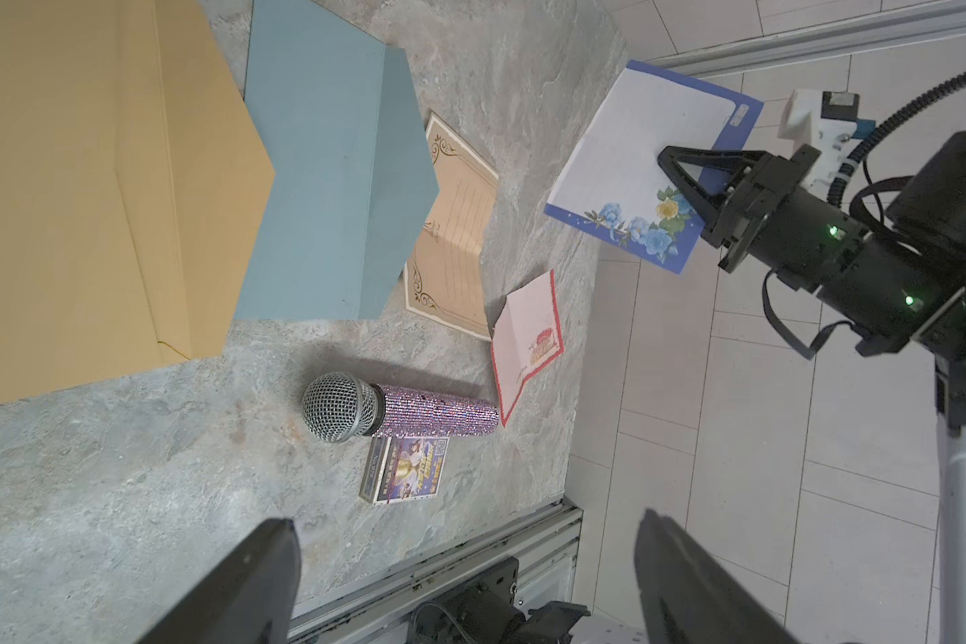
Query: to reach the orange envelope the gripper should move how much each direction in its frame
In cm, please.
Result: Left by 21.7 cm, up by 3.3 cm and forward by 16.5 cm.
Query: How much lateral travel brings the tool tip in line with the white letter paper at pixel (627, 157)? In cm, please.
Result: Right by 13.2 cm.
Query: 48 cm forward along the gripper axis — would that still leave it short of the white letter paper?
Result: No.
